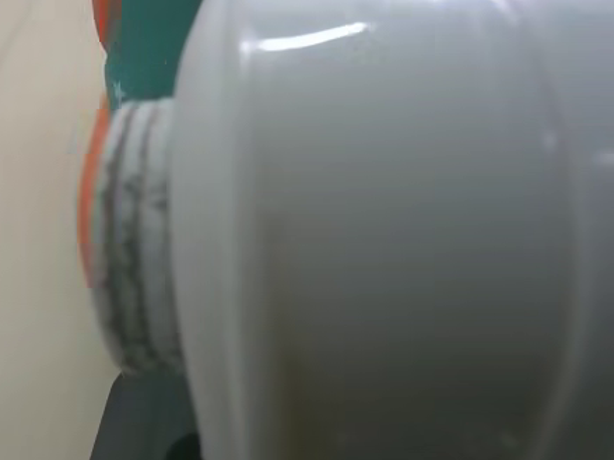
Give me the direct distance from point (102, 432) to point (284, 125). Measure in cm.
Answer: 4.2 centimeters
If you stretched a string from point (505, 9) straight to point (279, 406), how long would it be? Measure in cm.
Answer: 4.6 centimeters
Work out how far point (610, 23) is from the camera's viewpoint. Measure in cm.
Answer: 5.8 centimeters
Guess how far point (284, 125) is from the lens. Measure in cm.
Answer: 5.2 centimeters
Between point (126, 448) and point (610, 23), how far is it? Measure in cm.
Answer: 6.9 centimeters
